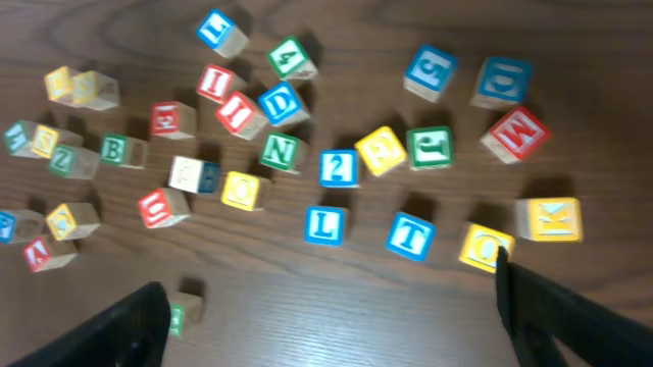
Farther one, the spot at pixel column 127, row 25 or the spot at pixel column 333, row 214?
the spot at pixel column 127, row 25
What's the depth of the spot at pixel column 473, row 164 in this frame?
27.6 centimetres
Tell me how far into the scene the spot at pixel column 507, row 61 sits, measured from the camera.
24.6 centimetres
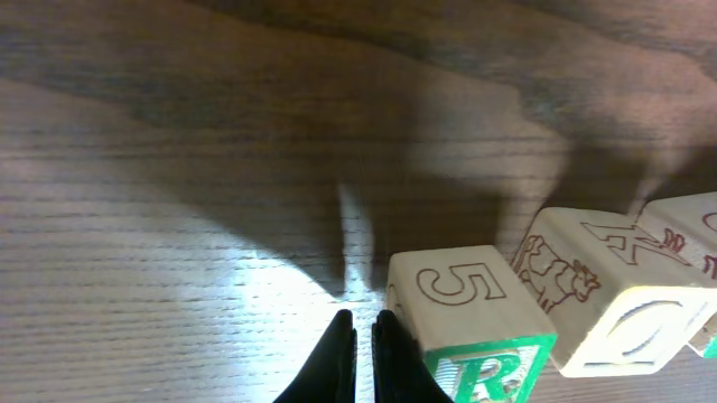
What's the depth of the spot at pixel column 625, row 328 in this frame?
7.9 centimetres
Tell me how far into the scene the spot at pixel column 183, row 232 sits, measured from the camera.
8.3 centimetres
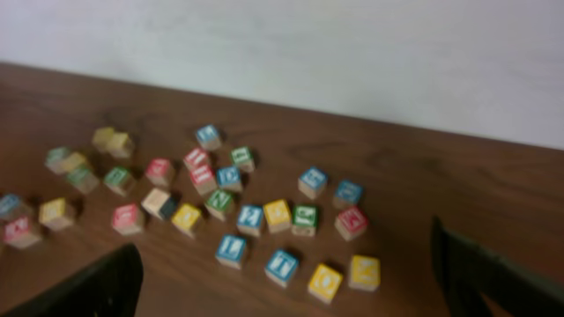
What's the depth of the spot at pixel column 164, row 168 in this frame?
45.0 centimetres
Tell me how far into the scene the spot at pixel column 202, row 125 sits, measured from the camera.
54.5 centimetres
